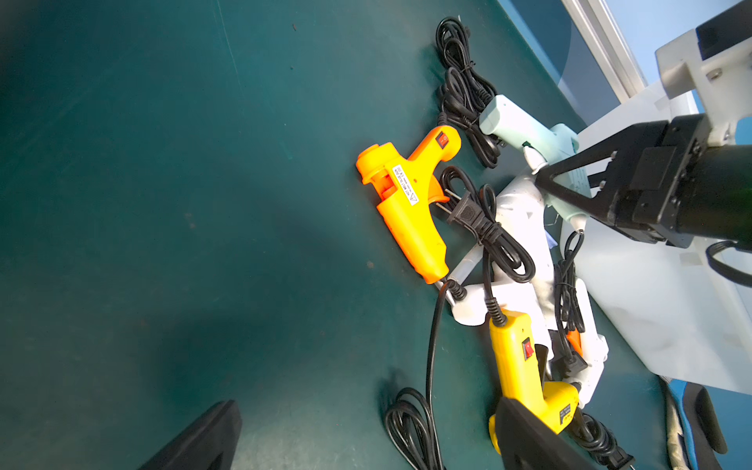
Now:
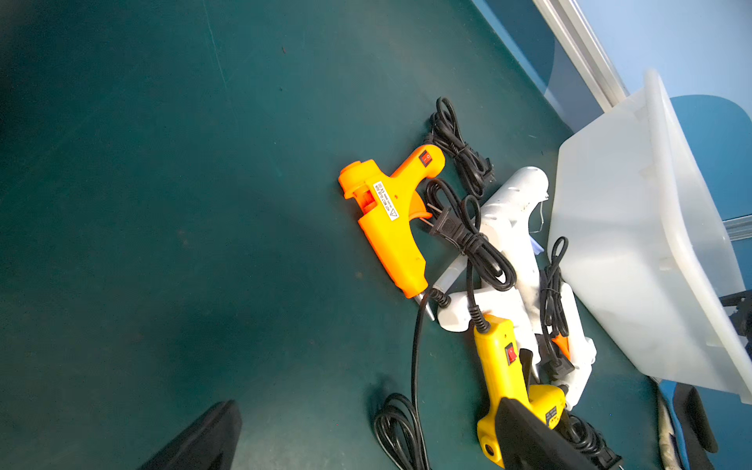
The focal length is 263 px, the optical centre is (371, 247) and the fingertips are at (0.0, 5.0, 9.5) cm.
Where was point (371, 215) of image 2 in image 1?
[391, 200]
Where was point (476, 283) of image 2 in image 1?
[491, 276]
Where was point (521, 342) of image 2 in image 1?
[535, 338]
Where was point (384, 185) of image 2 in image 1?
[403, 168]
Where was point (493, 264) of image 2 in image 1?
[512, 255]
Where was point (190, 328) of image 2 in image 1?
[196, 316]
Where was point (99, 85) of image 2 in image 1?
[100, 58]
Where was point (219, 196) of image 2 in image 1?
[227, 179]
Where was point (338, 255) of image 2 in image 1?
[353, 243]
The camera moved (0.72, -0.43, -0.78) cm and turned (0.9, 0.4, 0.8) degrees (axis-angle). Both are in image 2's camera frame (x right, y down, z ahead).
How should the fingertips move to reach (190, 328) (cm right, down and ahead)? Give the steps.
Same point in image 1: (196, 316)
Lens distortion: small
With the camera's turn undone = (196, 316) rotated by (-0.9, -0.4, -0.8) degrees = (194, 323)
Disparity in y = 323 − 328 = -5 px, too small to triangulate
Depth by eye ≈ 12.9 cm
Right of the camera ≈ -8.9 cm
Down from the camera ≈ 3.7 cm
Offset = (right, down, depth) − fingertips = (-8.9, 3.7, 12.9) − (0.0, 5.0, 9.5) = (-8.9, -1.3, 3.4) cm
Between the fingers? no
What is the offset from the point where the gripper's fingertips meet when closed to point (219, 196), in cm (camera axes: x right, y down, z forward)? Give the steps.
Same point in image 1: (227, 179)
Lens distortion: small
With the camera's turn undone = (227, 179) rotated by (-0.9, -0.4, -0.8) degrees = (224, 185)
Disparity in y = 185 − 196 = -11 px
Pixels from centre = 185 − 247 = -62 px
Depth = (focal length × move down − pixels from centre × move ahead) ÷ disparity = (263 × (-0.43) − (-62) × (-0.78)) ÷ (-11) = (-113.09 − 48.36) ÷ (-11) = -161.45 ÷ (-11) = 14.7 cm
Right of the camera ≈ -8.6 cm
Down from the camera ≈ -2.6 cm
Offset = (right, down, depth) − fingertips = (-8.6, -2.6, 14.7) − (0.0, 5.0, 9.5) = (-8.6, -7.6, 5.2) cm
Between the fingers? no
